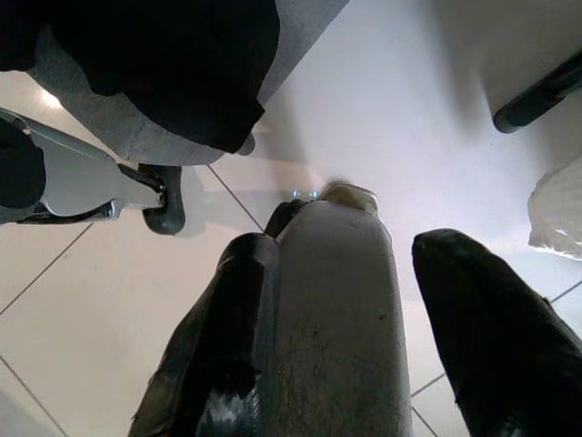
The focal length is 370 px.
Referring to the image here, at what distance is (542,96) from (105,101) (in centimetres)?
54.6

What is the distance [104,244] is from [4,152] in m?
0.43

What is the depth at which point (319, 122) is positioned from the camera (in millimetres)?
574

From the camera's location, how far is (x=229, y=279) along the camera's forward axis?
72mm

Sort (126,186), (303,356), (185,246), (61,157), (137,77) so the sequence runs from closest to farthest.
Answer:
(303,356), (137,77), (61,157), (126,186), (185,246)

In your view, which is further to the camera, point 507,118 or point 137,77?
point 507,118

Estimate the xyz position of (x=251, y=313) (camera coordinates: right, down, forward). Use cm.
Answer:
(-0.7, 1.8, 6.5)

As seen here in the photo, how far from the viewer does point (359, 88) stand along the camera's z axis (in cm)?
55.6

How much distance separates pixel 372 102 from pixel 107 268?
55.1 centimetres

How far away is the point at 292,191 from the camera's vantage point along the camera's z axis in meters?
0.60

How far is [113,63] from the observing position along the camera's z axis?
23.1 cm

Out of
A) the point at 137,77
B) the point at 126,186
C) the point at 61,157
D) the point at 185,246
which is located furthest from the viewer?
the point at 185,246

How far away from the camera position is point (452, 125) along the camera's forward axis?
545 mm

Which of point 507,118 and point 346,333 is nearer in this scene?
point 346,333

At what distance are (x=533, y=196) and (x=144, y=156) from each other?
20.42 inches

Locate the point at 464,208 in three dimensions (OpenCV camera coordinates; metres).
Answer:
(0.263, -0.008, 0.557)

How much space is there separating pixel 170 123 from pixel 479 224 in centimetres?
47.9

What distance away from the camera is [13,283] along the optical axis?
733 mm

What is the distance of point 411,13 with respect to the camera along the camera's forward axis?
524 mm

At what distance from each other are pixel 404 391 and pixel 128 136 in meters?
0.27

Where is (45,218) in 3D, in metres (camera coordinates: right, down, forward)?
(-0.251, 0.004, 0.374)

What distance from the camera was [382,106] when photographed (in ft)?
1.82

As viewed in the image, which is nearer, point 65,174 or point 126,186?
point 65,174
